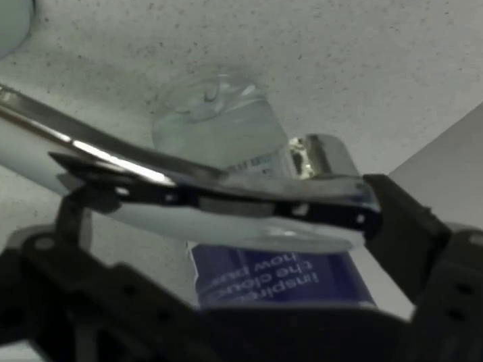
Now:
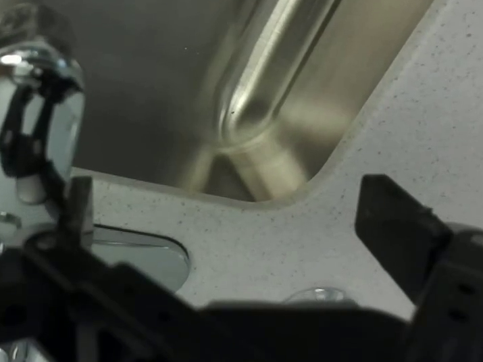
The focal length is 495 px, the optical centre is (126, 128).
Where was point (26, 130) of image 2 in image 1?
moved
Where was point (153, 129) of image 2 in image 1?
out of view
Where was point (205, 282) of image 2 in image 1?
[64, 46]
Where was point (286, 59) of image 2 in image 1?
out of view
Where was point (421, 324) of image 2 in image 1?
on the gripper
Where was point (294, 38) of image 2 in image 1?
out of view
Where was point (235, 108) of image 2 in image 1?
out of view
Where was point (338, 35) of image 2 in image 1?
out of view
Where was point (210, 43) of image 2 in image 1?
out of view
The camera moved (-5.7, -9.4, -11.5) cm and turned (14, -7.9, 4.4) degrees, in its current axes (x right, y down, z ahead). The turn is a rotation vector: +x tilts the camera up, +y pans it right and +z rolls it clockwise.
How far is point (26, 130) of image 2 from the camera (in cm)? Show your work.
Same point in image 1: it moved, so can't triangulate
Estimated depth ≈ 13.6 cm
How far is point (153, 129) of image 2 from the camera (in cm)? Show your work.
Same point in image 1: out of view, so can't triangulate
Estimated depth ≈ 45.6 cm
